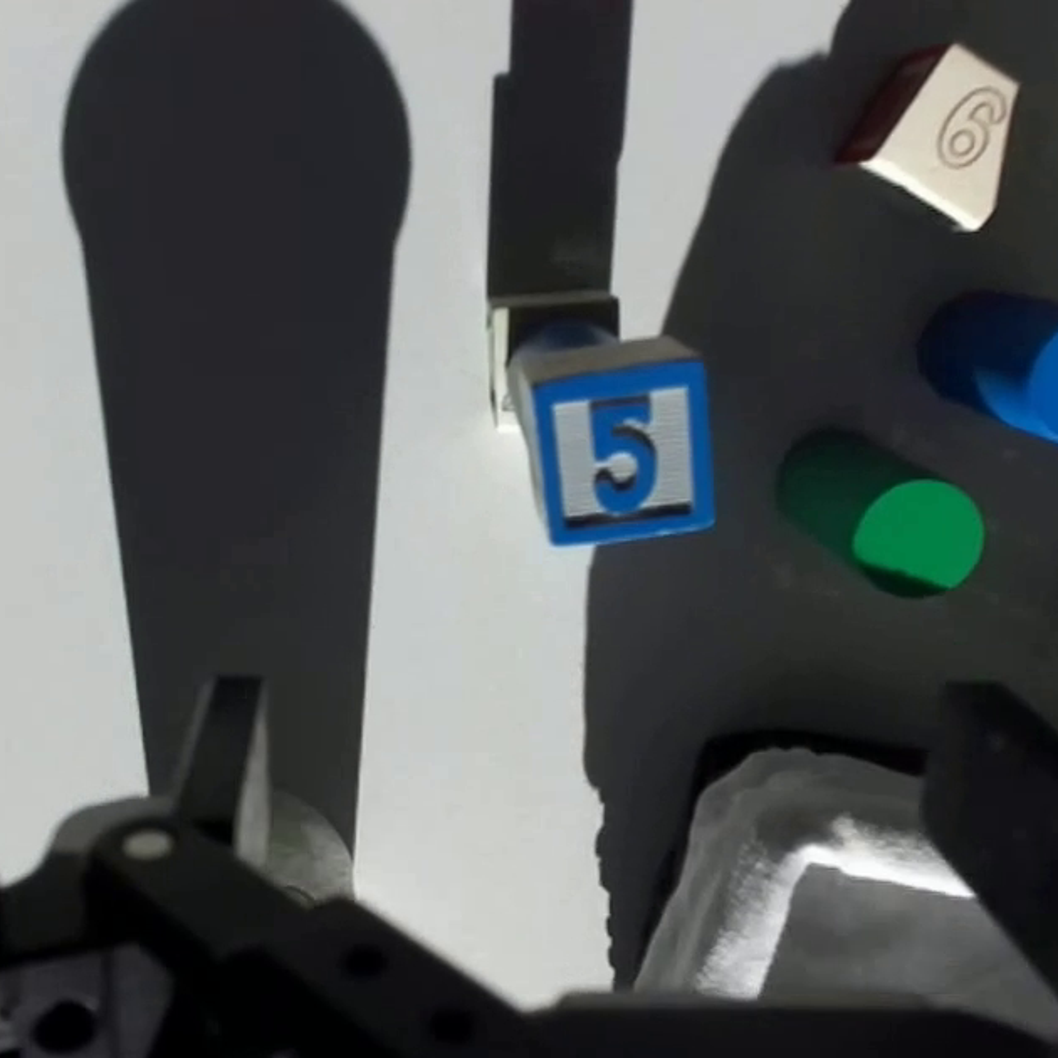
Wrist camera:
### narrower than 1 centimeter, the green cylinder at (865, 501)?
No

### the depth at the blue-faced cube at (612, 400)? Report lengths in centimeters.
About 20 centimeters

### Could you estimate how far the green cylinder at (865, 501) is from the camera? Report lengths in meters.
About 0.28 meters

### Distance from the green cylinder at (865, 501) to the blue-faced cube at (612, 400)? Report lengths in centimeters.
About 10 centimeters

